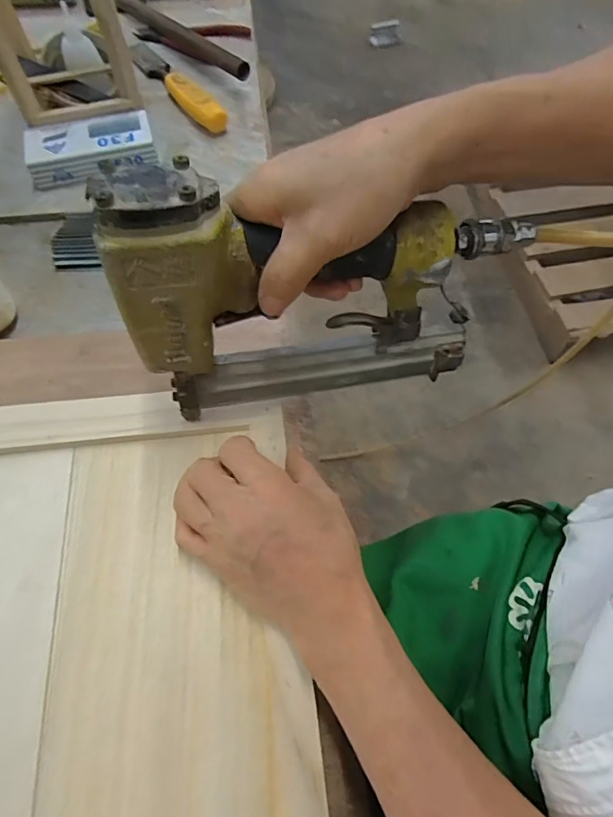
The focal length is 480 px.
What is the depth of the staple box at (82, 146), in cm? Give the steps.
Endpoints: (24, 161), (154, 140)
Physical size ≈ 13.6 cm
Size in the image = √((154 - 24)² + (161 - 140)²) = 132 px
Depth = focal length · physical size / size in the image = 480 · 13.6 / 132 = 49.5 cm
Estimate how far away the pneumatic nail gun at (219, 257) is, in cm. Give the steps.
Endpoints: (100, 165), (533, 241)
Physical size ≈ 26.9 cm
Size in the image = √((533 - 100)² + (241 - 165)²) = 440 px
Depth = focal length · physical size / size in the image = 480 · 26.9 / 440 = 29.3 cm
